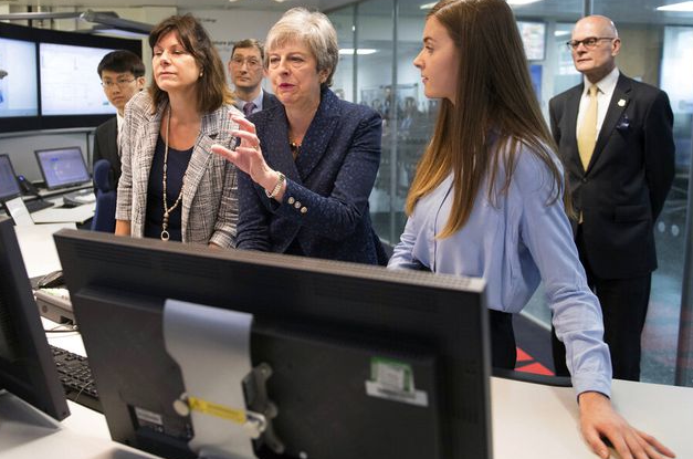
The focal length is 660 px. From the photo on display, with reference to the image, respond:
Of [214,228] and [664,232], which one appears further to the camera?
[664,232]

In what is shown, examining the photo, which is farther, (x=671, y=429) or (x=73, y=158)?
(x=73, y=158)

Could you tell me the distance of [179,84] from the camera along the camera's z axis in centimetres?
208

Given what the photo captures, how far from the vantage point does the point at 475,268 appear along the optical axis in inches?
54.8

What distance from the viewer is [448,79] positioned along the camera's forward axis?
1.40 meters

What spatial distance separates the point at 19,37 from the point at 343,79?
4.46 m

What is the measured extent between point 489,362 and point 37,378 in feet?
2.79

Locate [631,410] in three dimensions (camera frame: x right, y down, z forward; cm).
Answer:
(57, 36, 132)

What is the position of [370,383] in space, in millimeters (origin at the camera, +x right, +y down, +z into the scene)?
(27, 173, 741)

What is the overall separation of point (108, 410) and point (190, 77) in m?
1.33

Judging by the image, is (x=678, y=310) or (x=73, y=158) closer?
(x=678, y=310)

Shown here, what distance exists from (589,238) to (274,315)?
2.46m

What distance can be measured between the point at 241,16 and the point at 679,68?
24.5 ft

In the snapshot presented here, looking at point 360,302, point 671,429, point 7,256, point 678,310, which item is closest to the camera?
point 360,302

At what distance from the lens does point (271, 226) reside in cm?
183

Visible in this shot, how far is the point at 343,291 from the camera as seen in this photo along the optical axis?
76cm

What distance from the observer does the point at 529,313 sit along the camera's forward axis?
5.16 metres

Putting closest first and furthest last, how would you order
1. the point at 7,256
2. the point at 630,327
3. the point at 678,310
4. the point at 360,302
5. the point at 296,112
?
the point at 360,302 → the point at 7,256 → the point at 296,112 → the point at 630,327 → the point at 678,310

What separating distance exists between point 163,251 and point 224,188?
1.25 metres

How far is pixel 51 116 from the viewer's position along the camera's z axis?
5.40 meters

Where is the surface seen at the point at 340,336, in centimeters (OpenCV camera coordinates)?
(-1, 12, 76)

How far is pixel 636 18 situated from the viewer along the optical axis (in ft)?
12.4

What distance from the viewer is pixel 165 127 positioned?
2.15 meters
